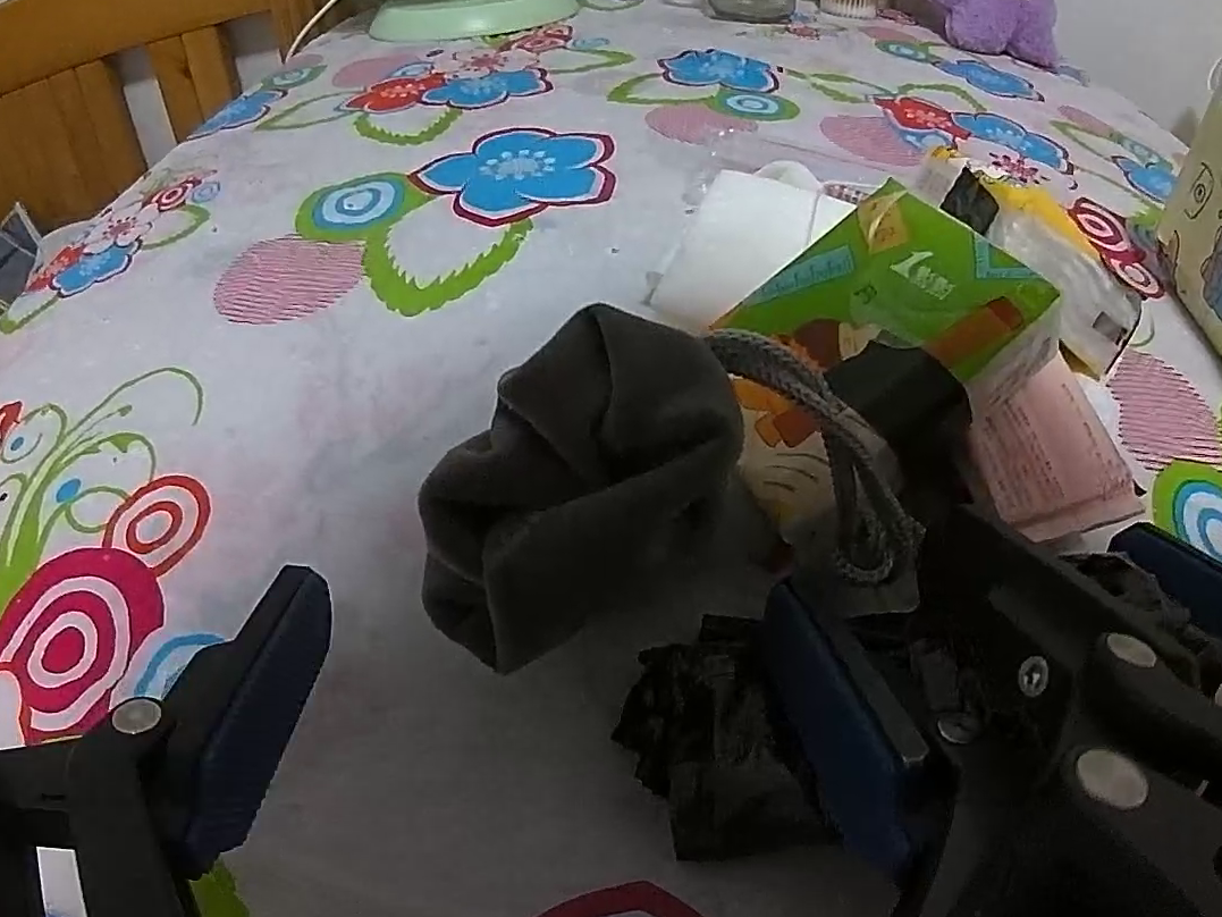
1. To pick up the dark grey cloth at 599,472, how wide is it across? Give it in m. Reply in plain English.
That'd be about 0.033 m.
2. how long is the thing, the dark grey cloth at 599,472
Give it in m. Reply in plain English.
I'd put the dark grey cloth at 599,472 at 0.056 m.
3. How far off is the dark grey cloth at 599,472 from whoever took this picture? Give it in m. Reply in plain English.
I'd say 0.093 m.
4. Judging from the image, how far is the dark grey cloth at 599,472 from the wooden headboard at 19,109? Give it in m. Reply in plain English.
Somewhere around 0.930 m.
